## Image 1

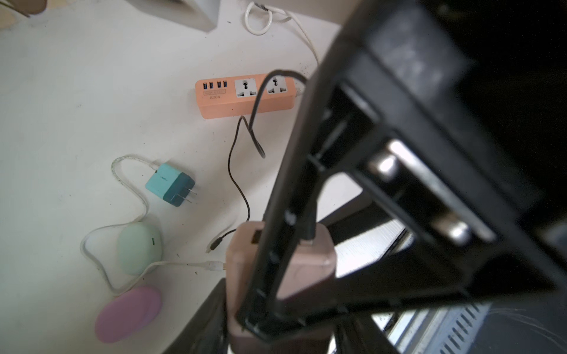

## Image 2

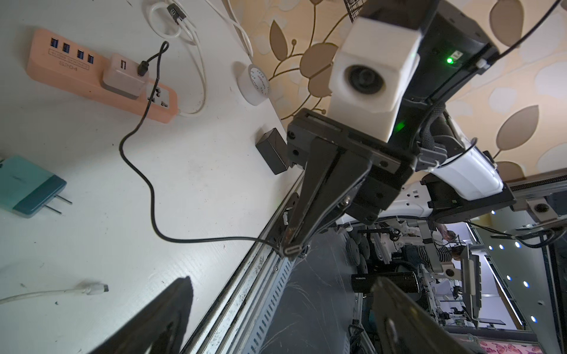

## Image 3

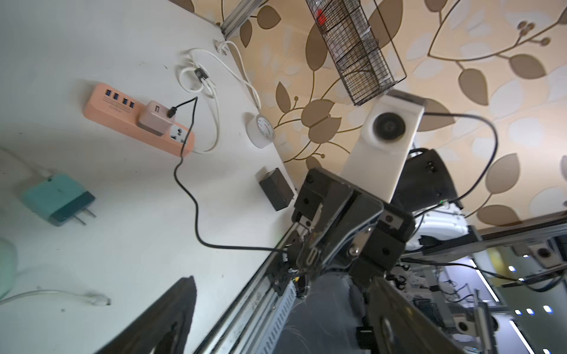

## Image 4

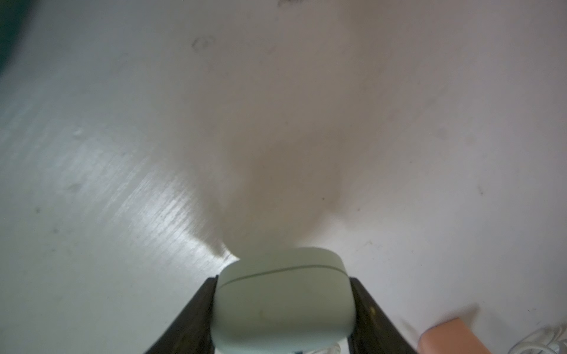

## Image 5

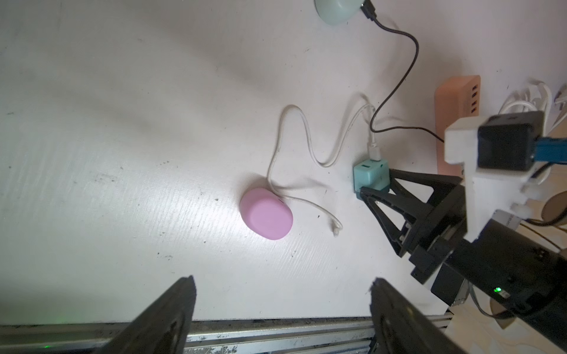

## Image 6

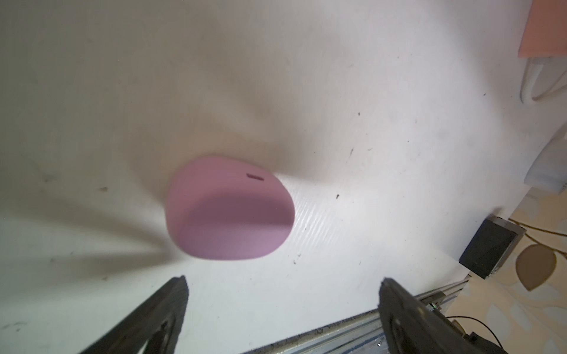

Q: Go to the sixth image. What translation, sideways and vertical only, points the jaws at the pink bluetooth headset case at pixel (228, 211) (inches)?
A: 0.9 inches left and 1.6 inches up in the gripper frame.
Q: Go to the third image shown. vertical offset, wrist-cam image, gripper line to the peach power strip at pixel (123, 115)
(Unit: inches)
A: Should be 1.1 inches up.
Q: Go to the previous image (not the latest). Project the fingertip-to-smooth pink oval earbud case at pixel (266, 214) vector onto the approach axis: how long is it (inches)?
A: About 3.8 inches, forward only.
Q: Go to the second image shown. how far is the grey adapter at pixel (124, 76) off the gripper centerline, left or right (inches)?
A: Approximately 7.7 inches left.
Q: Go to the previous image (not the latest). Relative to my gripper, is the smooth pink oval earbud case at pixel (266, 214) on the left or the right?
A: left
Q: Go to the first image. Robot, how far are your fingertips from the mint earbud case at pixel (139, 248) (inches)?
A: Around 8.7 inches, I'd say.
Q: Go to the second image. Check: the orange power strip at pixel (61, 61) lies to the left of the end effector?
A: Yes.
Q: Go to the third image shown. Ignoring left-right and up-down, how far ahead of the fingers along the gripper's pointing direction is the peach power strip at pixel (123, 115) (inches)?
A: Close to 9.9 inches.
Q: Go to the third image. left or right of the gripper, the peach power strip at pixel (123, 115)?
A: Going by the photo, left.
